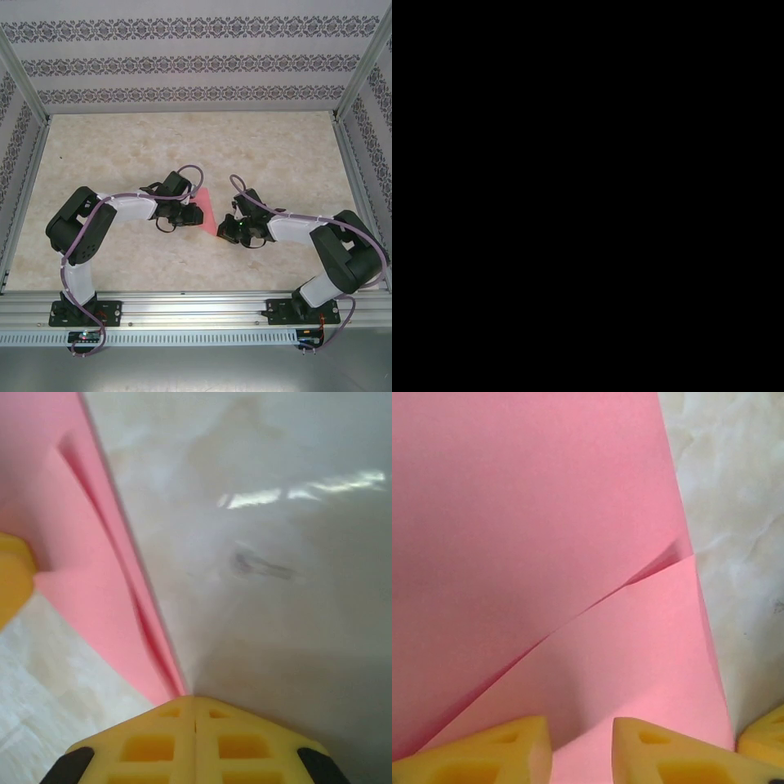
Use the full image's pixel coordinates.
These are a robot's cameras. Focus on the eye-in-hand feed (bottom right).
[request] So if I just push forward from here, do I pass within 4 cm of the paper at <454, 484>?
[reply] Nope.
